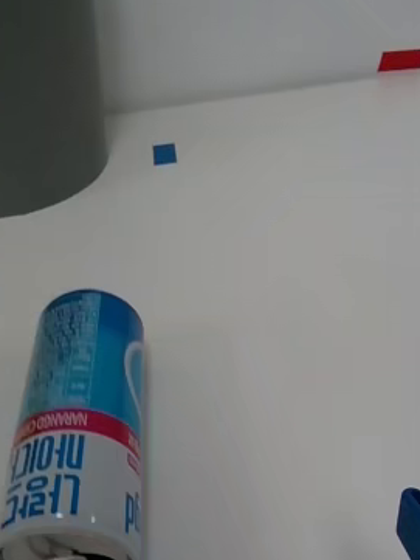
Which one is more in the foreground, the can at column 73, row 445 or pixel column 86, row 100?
The can at column 73, row 445.
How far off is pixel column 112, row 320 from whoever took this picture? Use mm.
277 millimetres.
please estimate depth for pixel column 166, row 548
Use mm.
235 millimetres.
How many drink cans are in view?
Just one
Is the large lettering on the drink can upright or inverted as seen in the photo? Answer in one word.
Inverted
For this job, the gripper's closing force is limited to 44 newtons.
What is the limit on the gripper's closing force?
44 newtons
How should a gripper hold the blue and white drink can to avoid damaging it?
Grip it gently around its sides so the thin metal doesn't dent.
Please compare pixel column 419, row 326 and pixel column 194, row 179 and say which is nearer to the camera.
Pixel column 419, row 326.
